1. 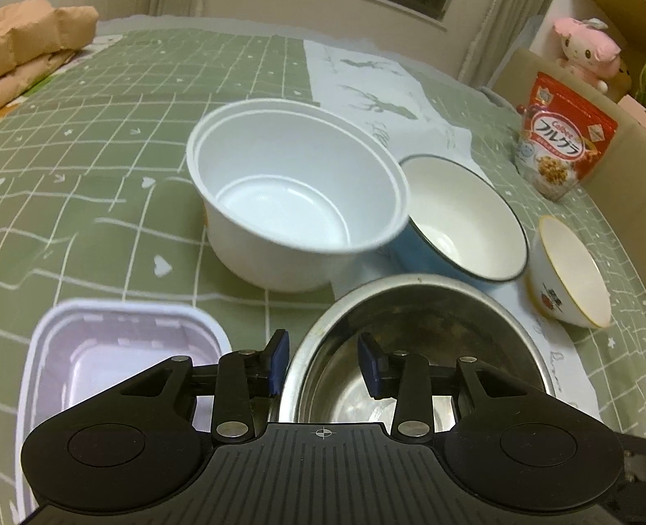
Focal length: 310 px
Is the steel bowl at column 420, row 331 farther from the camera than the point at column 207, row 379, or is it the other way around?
steel bowl at column 420, row 331
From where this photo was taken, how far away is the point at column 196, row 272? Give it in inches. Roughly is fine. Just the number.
8
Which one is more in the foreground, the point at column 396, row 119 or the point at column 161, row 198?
point at column 161, row 198
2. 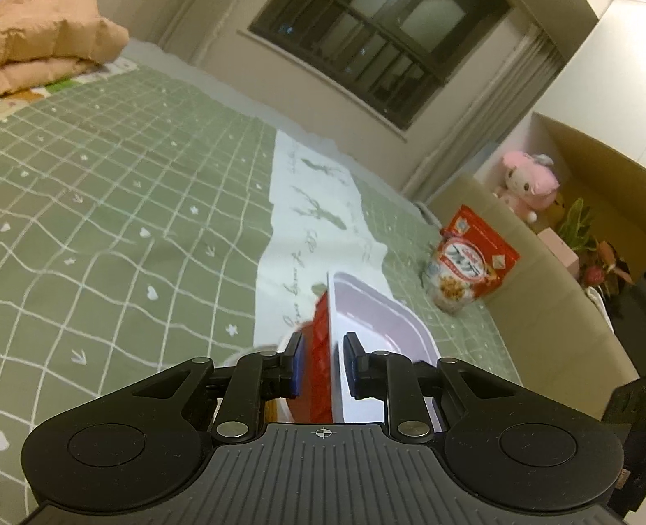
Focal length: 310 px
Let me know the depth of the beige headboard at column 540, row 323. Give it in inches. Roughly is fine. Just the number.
30
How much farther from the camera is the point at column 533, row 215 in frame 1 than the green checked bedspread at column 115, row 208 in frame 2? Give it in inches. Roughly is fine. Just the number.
4
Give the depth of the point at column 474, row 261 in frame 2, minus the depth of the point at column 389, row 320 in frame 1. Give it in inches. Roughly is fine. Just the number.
22
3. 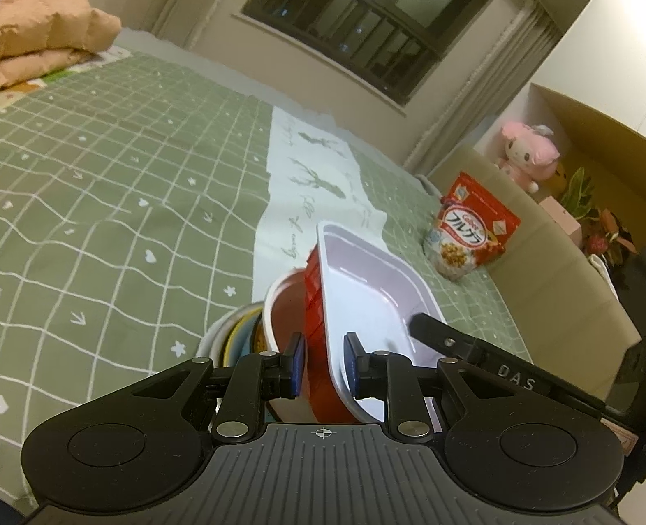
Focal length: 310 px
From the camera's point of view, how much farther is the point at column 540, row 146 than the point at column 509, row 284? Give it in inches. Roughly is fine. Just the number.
9
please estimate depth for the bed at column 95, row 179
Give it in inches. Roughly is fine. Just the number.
12
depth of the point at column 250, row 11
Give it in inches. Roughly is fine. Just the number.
60
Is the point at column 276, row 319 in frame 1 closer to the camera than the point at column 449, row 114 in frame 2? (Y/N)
Y
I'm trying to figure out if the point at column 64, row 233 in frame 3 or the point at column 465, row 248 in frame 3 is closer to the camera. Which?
point at column 64, row 233 in frame 3
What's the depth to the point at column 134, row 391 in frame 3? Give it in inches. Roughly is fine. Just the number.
3
